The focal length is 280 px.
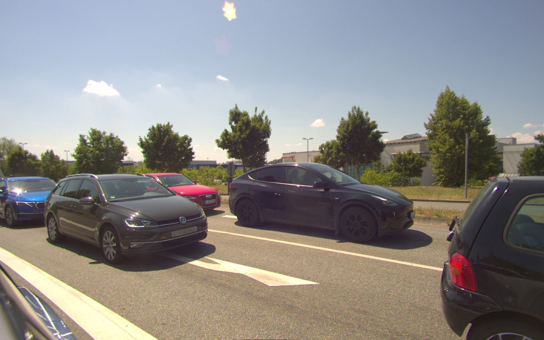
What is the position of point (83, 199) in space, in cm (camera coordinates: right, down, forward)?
(-322, 51, 493)

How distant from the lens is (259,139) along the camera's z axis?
92.1ft

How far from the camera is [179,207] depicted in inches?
201

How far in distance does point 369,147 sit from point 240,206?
24295mm

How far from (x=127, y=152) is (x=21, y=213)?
3640 centimetres

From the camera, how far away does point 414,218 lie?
5677mm

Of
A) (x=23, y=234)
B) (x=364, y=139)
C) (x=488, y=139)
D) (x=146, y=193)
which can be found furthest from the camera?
(x=364, y=139)

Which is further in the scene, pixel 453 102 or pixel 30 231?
pixel 453 102

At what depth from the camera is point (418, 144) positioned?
7665cm

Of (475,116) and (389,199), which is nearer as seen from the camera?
(389,199)

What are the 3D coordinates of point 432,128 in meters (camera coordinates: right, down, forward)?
(14.62, -3.46, 25.03)

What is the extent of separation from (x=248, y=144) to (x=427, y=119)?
16.8m

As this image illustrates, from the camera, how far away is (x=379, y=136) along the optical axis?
29.0 metres

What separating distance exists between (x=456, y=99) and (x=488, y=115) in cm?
265

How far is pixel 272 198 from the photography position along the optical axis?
22.0 feet

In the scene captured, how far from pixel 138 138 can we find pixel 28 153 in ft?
66.6

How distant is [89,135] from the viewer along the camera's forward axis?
1617 inches

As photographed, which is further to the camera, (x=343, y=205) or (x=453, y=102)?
(x=453, y=102)

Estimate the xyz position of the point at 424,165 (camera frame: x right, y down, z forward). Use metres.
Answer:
(21.60, -0.53, 38.94)

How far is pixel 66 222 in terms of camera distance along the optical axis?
5621mm

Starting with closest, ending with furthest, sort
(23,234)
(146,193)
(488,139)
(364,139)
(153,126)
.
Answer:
1. (146,193)
2. (23,234)
3. (488,139)
4. (364,139)
5. (153,126)

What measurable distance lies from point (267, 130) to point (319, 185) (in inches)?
913

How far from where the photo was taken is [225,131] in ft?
94.3
